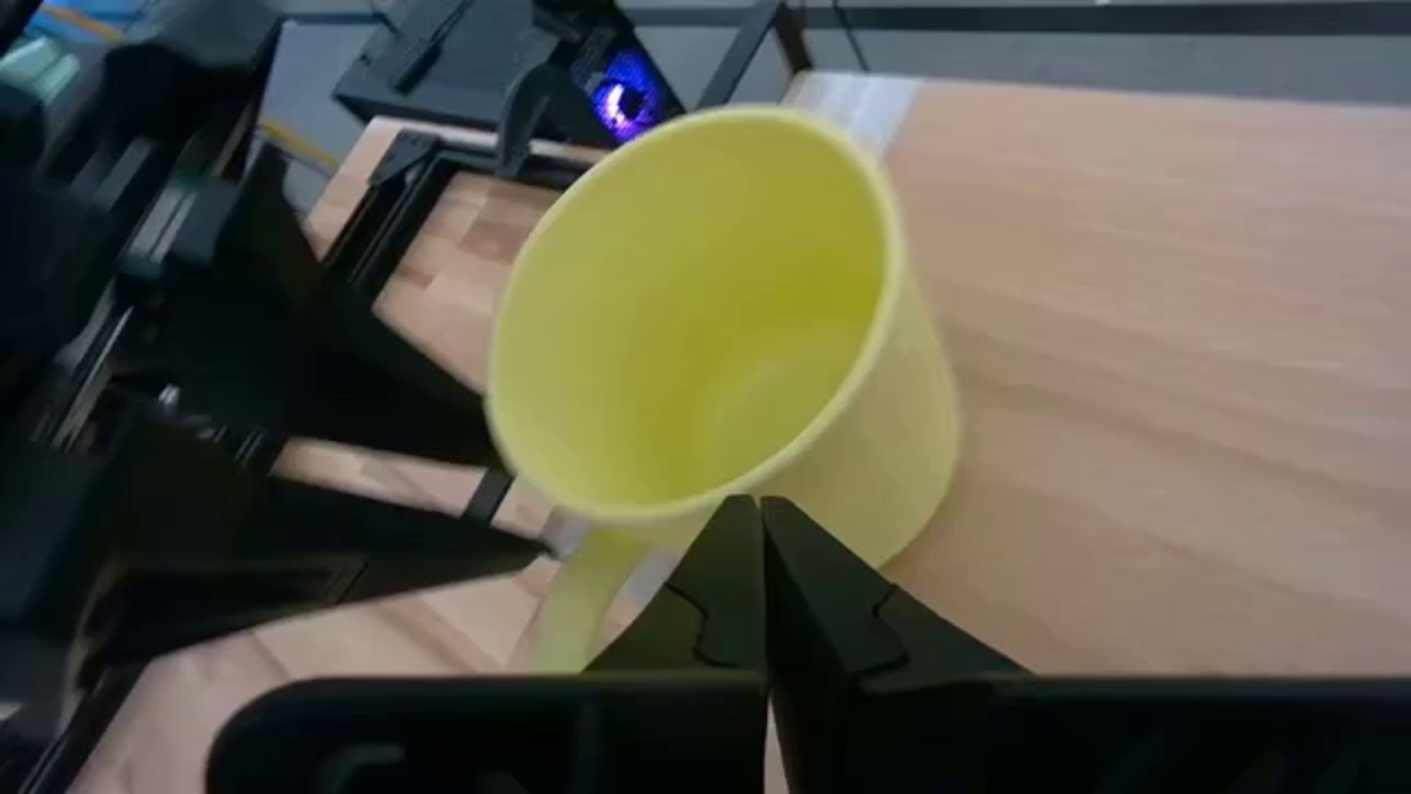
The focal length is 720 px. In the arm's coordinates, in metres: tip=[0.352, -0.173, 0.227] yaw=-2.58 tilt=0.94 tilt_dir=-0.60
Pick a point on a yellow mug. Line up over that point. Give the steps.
Yellow mug: pixel (717, 360)
Spot straight below the gripper: (909, 626)
Gap right in the image ≈ -0.034 m
Gap up in the image ≈ 0.066 m
Image right, in the arm's axes = (cos(yaw), sin(yaw)) = (cos(-2.58), sin(-2.58)) = (-0.846, -0.533)
Image up, in the arm's axes = (-sin(yaw), cos(yaw)) = (0.533, -0.846)
Move = gap right * image right + gap up * image up = -0.034 * (-0.846, -0.533) + 0.066 * (0.533, -0.846) = (0.064, -0.038) m
Target = tip + move = (0.352, -0.173) + (0.064, -0.038) = (0.416, -0.211) m
Length of the move = sqrt(0.064^2 + (-0.038)^2) = 0.074 m
Lined up to begin with (within 0.02 m)? 0.074 >= 0.02, so no
